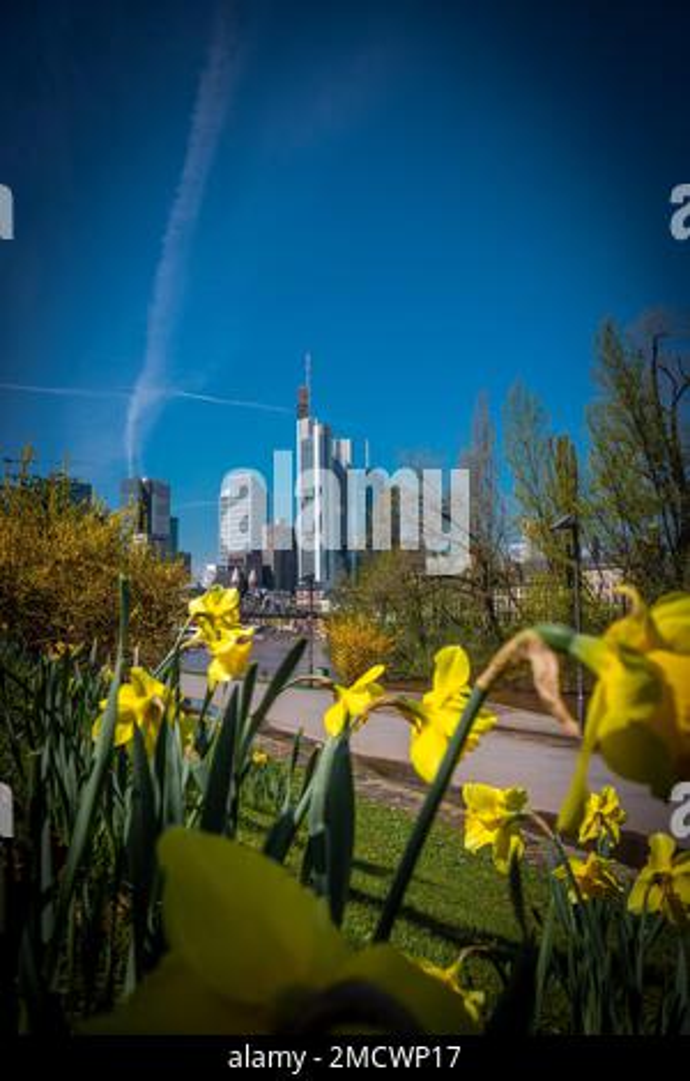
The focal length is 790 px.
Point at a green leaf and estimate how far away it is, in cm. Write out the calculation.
Location: (88, 799)
Edges: (51, 987), (125, 578)
Apparent size = sqrt((125 - 51)^2 + (987 - 578)^2) = 416 px
True size ≈ 26.6 cm
Depth = focal length * true size / apparent size = 790 * 26.6 / 416 = 50.5 cm
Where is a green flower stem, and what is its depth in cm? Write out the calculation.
Location: (428, 815)
Edges: (376, 941), (479, 688)
Apparent size = sqrt((479 - 376)^2 + (941 - 688)^2) = 273 px
True size ≈ 14.8 cm
Depth = focal length * true size / apparent size = 790 * 14.8 / 273 = 42.8 cm
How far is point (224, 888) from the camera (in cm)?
35.8
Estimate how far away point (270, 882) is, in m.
0.357
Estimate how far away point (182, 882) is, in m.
0.358
